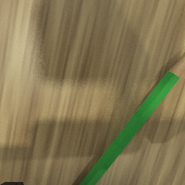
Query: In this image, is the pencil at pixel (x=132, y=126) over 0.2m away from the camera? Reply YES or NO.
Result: NO
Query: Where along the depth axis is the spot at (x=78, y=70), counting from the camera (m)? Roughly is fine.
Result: 0.09m
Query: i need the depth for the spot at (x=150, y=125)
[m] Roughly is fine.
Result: 0.10m
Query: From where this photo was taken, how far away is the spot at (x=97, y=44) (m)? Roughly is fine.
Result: 0.09m
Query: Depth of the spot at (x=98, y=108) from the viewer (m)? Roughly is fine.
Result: 0.10m
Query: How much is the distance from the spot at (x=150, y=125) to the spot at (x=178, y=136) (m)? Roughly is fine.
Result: 0.02m
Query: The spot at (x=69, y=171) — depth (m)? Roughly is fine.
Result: 0.10m
